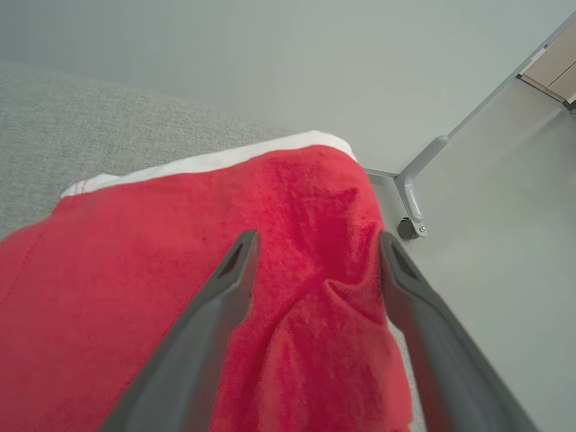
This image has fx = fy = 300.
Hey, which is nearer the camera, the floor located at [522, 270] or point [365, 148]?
point [365, 148]
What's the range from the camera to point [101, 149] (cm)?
19.5
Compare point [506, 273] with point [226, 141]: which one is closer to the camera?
point [226, 141]
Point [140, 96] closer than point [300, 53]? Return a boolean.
true
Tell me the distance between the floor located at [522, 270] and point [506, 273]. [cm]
11.5
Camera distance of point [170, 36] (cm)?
45.4
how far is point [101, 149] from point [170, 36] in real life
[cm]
35.2
